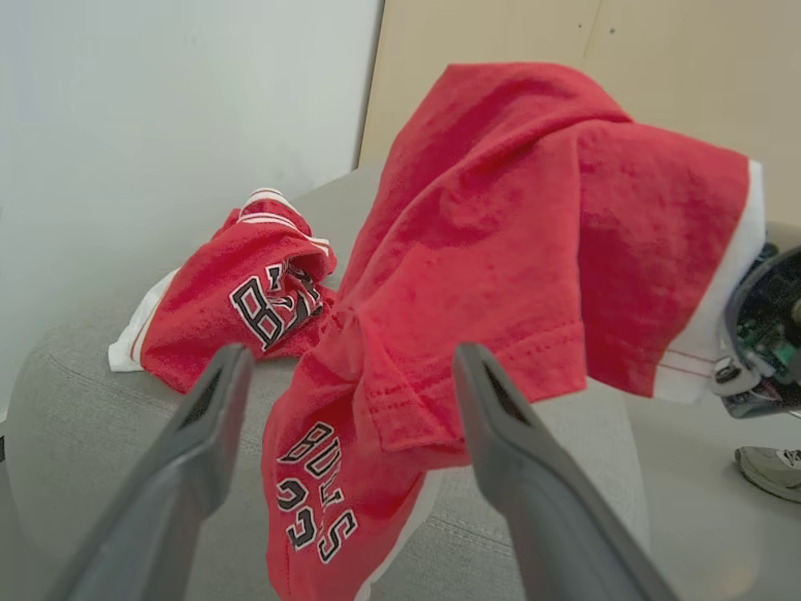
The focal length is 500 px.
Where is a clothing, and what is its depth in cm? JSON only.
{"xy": [245, 295], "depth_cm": 36.3}
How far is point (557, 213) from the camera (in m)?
0.155
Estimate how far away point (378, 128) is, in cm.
148.7
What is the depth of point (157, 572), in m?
0.064
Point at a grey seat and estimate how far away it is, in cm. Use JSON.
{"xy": [89, 412], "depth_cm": 40.2}
